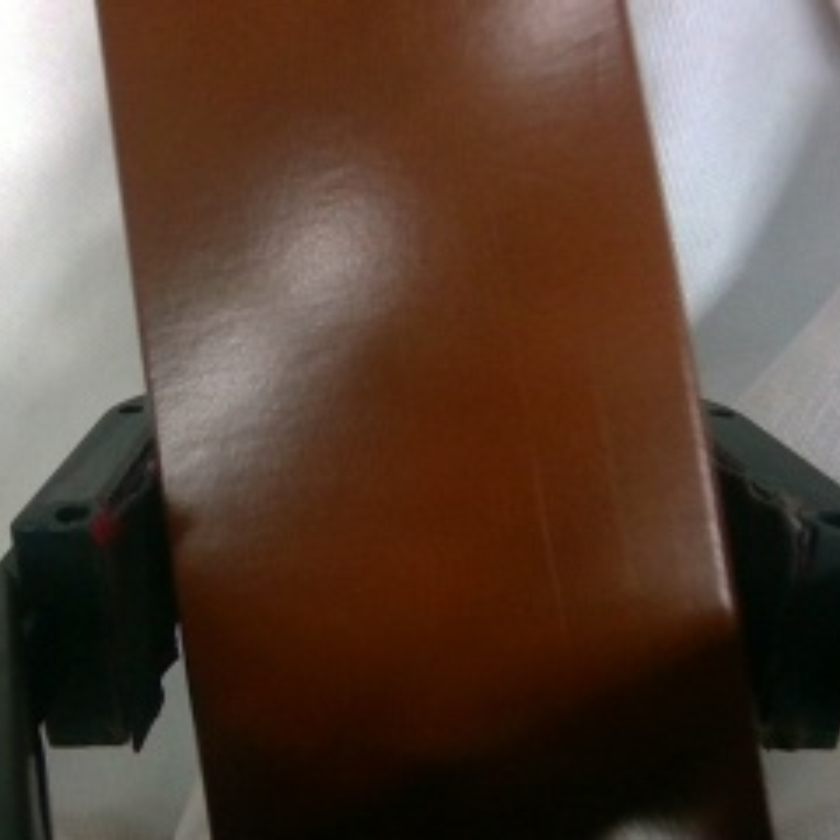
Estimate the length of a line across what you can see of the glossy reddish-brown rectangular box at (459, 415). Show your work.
Physical size ≈ 5.0 cm
Edge pixels: (161, 457), (691, 383)
Apparent size = √((691 - 161)² + (457 - 383)²) = 535 px
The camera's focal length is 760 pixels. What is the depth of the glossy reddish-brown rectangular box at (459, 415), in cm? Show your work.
Depth = focal length × physical size / apparent size = 760 × 5.0 / 535 = 7.1 cm
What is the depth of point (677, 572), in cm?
6.9
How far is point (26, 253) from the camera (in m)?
0.138
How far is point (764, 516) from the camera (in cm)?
7.4
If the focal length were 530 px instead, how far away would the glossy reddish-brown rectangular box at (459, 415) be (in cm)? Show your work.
Depth = focal length × physical size / apparent size = 530 × 5.0 / 535 = 5.0 cm
